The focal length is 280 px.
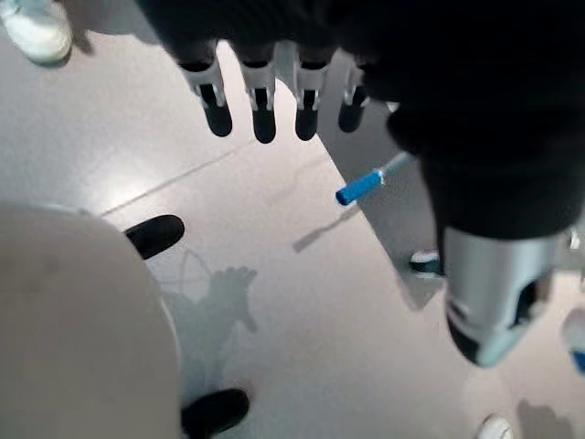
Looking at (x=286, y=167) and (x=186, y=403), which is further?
(x=286, y=167)

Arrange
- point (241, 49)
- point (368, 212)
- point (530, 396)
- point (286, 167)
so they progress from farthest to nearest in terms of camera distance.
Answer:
point (530, 396), point (368, 212), point (286, 167), point (241, 49)

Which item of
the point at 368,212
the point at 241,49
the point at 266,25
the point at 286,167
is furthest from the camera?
the point at 368,212

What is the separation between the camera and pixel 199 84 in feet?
0.428

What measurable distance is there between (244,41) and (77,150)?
630 mm

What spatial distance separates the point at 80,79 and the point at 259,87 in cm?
62.5

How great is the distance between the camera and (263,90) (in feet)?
0.505

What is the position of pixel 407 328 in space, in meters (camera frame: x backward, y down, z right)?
(-0.745, 0.244, 0.279)

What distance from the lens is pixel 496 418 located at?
31.50 inches

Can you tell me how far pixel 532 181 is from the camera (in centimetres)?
6.1

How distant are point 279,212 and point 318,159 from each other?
0.595ft

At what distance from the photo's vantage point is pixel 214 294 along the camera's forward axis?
59.8 centimetres

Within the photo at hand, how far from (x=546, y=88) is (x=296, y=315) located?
0.638m

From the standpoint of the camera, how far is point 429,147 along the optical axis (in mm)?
68

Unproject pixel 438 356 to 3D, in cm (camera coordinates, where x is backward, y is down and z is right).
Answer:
(-76.5, 32.3, 36.9)

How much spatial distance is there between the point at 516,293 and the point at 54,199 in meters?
0.680

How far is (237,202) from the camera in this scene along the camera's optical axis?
2.117 ft

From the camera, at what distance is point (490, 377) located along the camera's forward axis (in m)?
0.821

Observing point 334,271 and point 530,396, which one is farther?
point 530,396

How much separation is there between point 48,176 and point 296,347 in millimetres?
591

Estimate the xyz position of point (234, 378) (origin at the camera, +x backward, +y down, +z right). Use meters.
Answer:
(-0.590, 0.295, -0.134)

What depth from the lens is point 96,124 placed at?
563mm
